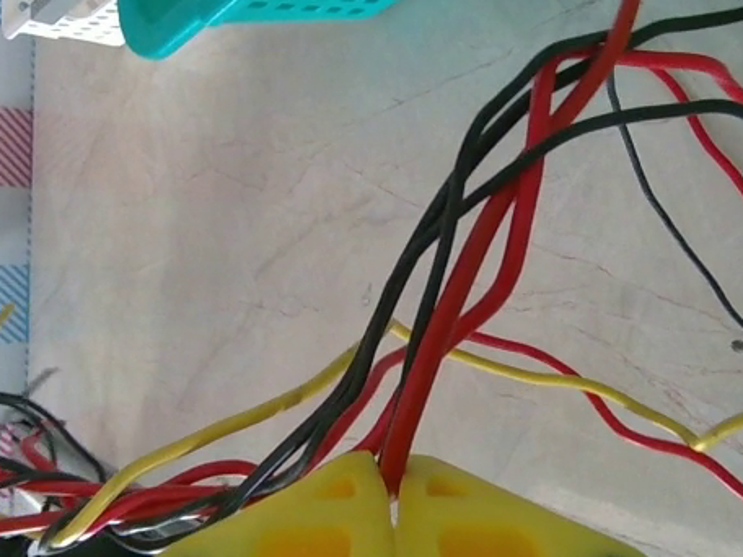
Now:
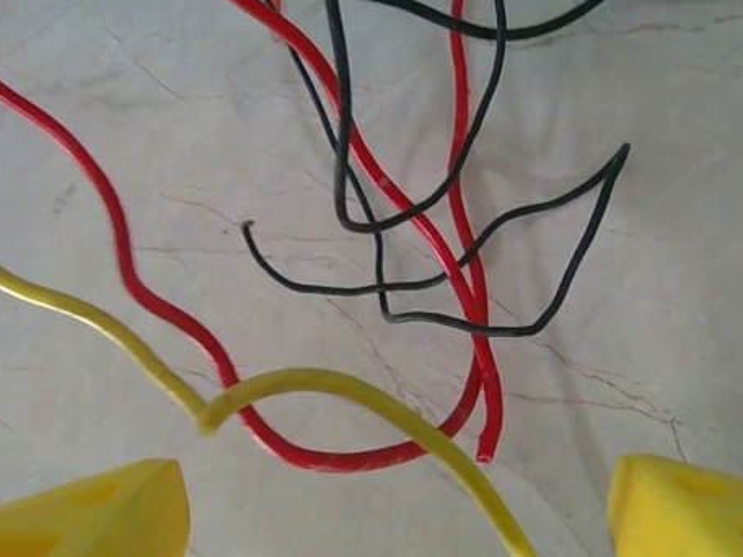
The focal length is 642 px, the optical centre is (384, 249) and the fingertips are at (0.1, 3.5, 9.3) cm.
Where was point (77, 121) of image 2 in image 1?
[354, 239]
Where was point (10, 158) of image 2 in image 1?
[318, 274]
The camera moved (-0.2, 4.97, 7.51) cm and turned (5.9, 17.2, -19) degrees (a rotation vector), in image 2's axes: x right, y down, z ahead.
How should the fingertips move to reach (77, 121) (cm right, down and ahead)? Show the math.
Match in image 1: (354, 239)
Lens distortion: small
Corrected for the turn = (354, 239) rotated by (-5.9, -17.2, 19) degrees = (149, 263)
Shift in y = 263 − 121 = 142 px
Pixels from centre = 263 − 249 = 14 px
Depth = (focal length × move down − pixels from centre × move ahead) / shift = (642 × 4.97 − 14 × 7.51) / 142 = (3190.74 − 105.14) / 142 = 3085.6 / 142 = 21.7 cm
Right of the camera = (x − centre x) × depth / focal length = (77 − 384) × 21.7 / 642 = -10.4 cm
Down from the camera = (y − centre y) × depth / focal length = (121 − 249) × 21.7 / 642 = -4.3 cm
Offset = (right, down, depth) − fingertips = (-10.4, -4.3, 21.7) − (0.1, 3.5, 9.3) = (-10.5, -7.8, 12.4) cm
Would closing now pinch that exact spot? no
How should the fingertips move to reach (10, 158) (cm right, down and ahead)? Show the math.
Match in image 1: (318, 274)
Lens distortion: small
Corrected for the turn = (318, 274) rotated by (-5.9, -17.2, 19) degrees = (96, 286)
Shift in y = 286 − 158 = 128 px
Pixels from centre = 286 − 249 = 37 px
Depth = (focal length × move down − pixels from centre × move ahead) / shift = (642 × 4.97 − 37 × 7.51) / 128 = (3190.74 − 277.87) / 128 = 2912.87 / 128 = 22.8 cm
Right of the camera ≈ -13.5 cm
Down from the camera ≈ -3.3 cm
Offset = (right, down, depth) − fingertips = (-13.5, -3.3, 22.8) − (0.1, 3.5, 9.3) = (-13.6, -6.8, 13.5) cm
Would closing now pinch that exact spot? no
